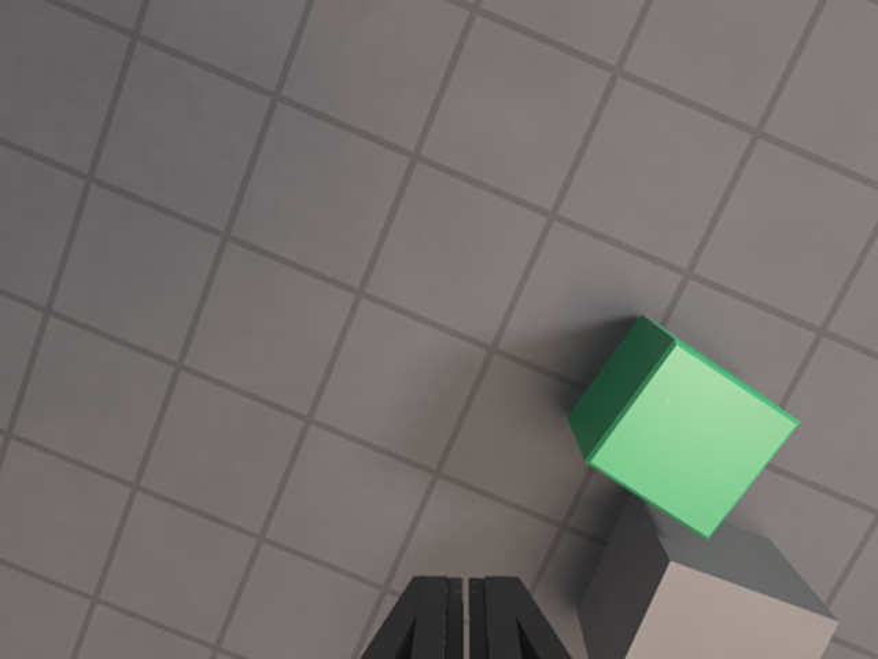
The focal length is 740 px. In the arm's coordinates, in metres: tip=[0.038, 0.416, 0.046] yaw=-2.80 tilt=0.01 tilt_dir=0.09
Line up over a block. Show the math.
Block: at (677, 427)
Going straight down, the gripper lands at: (470, 355)
Gap right in the image ≈ 0.056 m
Gap up in the image ≈ -0.010 m
Image right, in the arm's axes = (cos(yaw), sin(yaw)) = (cos(-2.80), sin(-2.80)) = (-0.942, -0.335)
Image up, in the arm's axes = (-sin(yaw), cos(yaw)) = (0.335, -0.942)
Move = gap right × image right + gap up × image up = 0.056 × (-0.942, -0.335) + (-0.010) × (0.335, -0.942) = (-0.056, -0.009) m
Target = tip + move = (0.038, 0.416) + (-0.056, -0.009) = (-0.018, 0.407) m
Length of the move = √((-0.056)² + (-0.009)²) = 0.057 m
Lined up already (within 0.02 m)? 0.057 ≥ 0.02, so no
